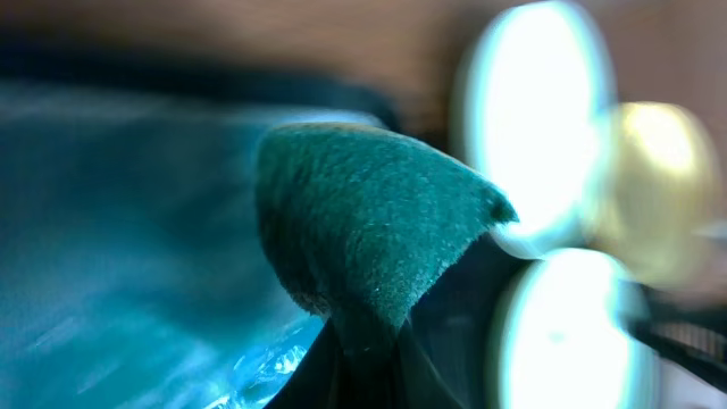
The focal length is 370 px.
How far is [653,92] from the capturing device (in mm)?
421

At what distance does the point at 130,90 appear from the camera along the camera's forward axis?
14.4 centimetres

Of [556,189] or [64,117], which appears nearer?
[64,117]

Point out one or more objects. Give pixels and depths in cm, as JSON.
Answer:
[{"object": "sponge", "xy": [375, 216], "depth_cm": 7.9}]

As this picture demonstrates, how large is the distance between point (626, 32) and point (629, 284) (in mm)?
269

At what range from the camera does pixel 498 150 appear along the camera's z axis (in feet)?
0.86

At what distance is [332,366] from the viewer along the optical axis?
67mm

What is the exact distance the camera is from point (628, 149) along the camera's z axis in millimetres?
365

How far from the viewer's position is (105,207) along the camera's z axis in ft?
0.45

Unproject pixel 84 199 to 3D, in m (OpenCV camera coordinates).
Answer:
(-0.103, -0.002, 0.134)

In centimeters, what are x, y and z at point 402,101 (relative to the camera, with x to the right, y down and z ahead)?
(2.2, -6.2, 22.2)

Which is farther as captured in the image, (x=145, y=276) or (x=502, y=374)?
(x=502, y=374)

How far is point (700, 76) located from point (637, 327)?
0.40 meters

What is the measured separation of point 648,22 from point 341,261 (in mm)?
537

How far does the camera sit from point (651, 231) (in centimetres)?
38.4

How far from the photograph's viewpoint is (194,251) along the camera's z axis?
15.2cm

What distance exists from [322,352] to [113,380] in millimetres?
111

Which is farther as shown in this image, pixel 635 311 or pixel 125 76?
pixel 635 311
